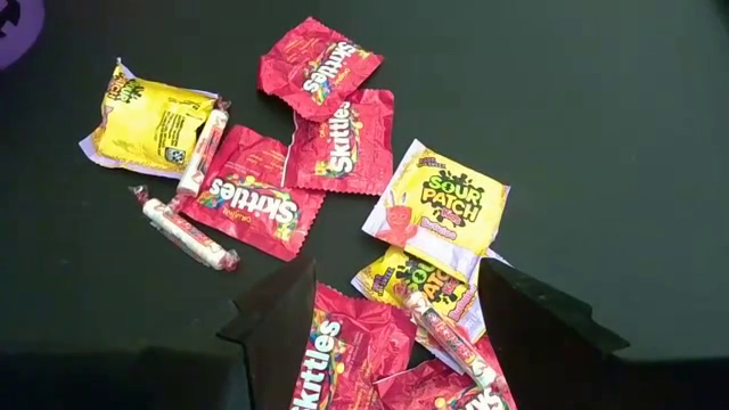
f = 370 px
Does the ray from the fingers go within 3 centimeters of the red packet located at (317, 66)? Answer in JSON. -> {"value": false}
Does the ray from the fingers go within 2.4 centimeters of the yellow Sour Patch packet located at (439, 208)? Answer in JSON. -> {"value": false}
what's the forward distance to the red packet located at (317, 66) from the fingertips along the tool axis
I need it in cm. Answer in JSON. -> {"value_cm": 19.1}
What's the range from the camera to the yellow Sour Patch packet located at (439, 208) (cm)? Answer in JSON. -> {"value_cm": 23.3}
